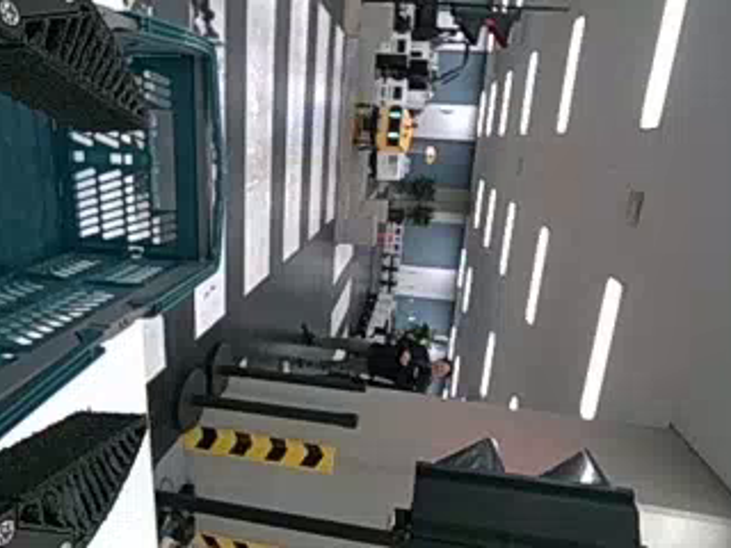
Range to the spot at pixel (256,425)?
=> The spot at pixel (256,425) lies at roughly 266.7 cm from the camera.
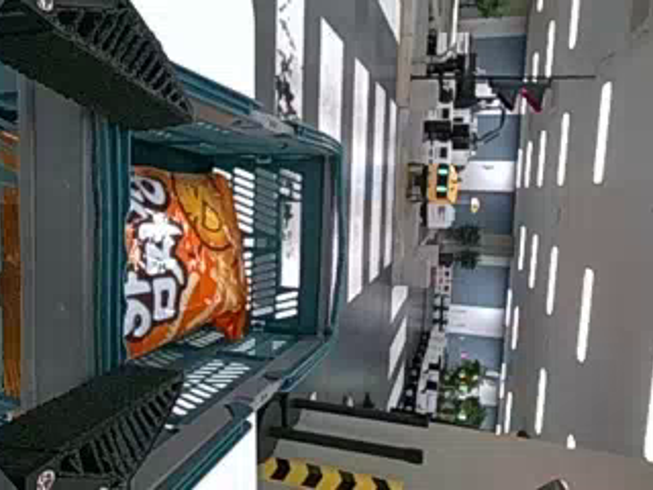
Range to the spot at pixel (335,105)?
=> The spot at pixel (335,105) lies at roughly 329.9 cm from the camera.
